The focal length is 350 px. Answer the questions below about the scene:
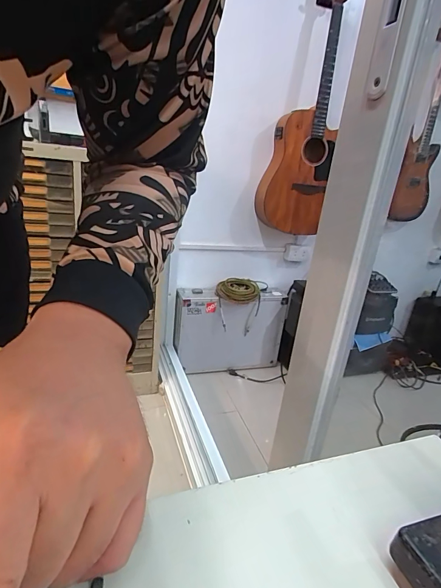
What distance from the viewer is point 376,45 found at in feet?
1.193

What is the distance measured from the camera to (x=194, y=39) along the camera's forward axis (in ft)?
0.867

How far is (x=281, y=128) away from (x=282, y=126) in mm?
10

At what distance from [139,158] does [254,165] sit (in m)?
1.342

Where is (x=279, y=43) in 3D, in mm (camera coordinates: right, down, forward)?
(241, -1020, 1427)

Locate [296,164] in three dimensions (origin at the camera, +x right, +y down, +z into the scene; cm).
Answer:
(32.0, -54.8, 148.1)

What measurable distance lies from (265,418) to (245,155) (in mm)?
1192

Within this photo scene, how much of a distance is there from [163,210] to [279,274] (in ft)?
4.900

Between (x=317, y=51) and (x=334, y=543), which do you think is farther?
(x=317, y=51)

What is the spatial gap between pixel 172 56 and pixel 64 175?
2.882 feet

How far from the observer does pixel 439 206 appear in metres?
1.944

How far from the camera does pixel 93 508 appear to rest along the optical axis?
0.463ft

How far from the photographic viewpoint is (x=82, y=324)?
20.6 cm

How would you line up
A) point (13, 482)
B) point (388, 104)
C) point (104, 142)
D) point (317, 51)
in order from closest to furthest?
point (13, 482) → point (104, 142) → point (388, 104) → point (317, 51)

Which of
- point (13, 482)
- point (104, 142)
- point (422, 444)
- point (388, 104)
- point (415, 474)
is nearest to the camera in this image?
point (13, 482)

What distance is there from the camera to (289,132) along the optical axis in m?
1.454

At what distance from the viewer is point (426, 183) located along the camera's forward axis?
1831 millimetres

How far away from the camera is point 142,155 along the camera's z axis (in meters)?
0.325

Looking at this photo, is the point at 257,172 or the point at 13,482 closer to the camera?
the point at 13,482

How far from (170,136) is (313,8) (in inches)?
58.27

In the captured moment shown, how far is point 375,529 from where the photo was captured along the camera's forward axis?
0.204 m

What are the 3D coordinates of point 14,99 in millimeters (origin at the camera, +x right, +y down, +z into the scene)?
(-142, -134, 242)
